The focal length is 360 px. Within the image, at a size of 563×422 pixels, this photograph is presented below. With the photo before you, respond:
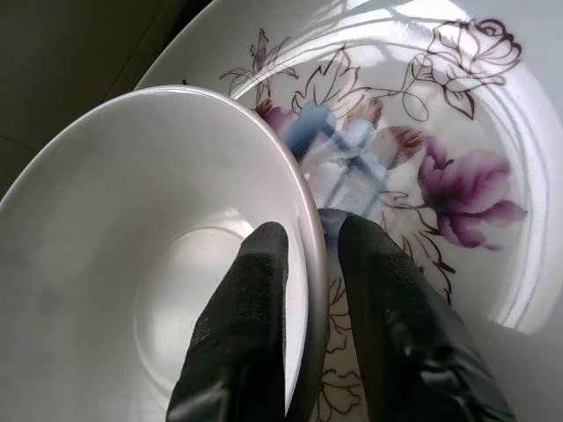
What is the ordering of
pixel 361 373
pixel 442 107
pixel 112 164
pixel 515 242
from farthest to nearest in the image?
pixel 112 164, pixel 442 107, pixel 515 242, pixel 361 373

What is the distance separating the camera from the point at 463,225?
102 millimetres

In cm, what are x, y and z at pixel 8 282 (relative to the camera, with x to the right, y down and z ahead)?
(-10.2, 2.8, 13.3)

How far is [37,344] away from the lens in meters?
0.134

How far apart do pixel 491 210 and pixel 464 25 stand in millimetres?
59

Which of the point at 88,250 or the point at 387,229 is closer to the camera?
the point at 387,229

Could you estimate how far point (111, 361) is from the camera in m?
0.140

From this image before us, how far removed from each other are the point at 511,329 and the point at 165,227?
0.414 ft

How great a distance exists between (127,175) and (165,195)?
0.017 m

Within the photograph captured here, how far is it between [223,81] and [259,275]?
0.129 meters

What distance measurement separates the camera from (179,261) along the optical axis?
0.148 meters

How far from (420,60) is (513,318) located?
0.085 metres

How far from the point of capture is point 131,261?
6.02 inches

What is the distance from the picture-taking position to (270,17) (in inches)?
6.07

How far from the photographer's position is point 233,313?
0.203ft

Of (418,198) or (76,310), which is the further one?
(76,310)

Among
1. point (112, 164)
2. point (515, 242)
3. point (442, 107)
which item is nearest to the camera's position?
point (515, 242)

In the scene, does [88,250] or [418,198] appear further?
[88,250]

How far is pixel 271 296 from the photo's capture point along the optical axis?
6.6cm

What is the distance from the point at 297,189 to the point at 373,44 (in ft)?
0.259

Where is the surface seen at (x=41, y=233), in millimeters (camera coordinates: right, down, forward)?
(-94, 10, 139)

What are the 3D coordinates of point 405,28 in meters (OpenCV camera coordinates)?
(0.043, -0.063, 0.124)

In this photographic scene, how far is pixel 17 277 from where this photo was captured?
13.4cm
